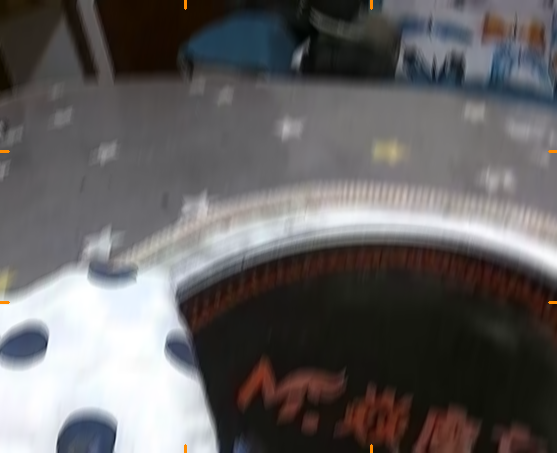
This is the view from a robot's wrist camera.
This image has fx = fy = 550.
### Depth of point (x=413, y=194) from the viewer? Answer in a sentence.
Point (x=413, y=194) sits about 30.2 centimetres away.

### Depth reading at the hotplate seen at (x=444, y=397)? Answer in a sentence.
It's about 18.5 centimetres away.

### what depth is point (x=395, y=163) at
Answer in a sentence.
Its depth is about 33.4 centimetres.

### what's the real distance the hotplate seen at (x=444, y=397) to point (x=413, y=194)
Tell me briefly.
Around 14.1 centimetres, point to point.

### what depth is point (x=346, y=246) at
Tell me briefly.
26.9 centimetres from the camera.

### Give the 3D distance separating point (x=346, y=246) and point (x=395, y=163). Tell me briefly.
Approximately 9.1 centimetres.

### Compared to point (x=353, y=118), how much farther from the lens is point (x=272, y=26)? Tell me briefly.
98.2 centimetres, approximately.

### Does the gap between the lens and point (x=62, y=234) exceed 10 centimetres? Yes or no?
yes

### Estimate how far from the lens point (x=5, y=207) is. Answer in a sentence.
That's 34.8 centimetres.

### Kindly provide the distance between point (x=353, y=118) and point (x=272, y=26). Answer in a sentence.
It comes to 108.1 centimetres.

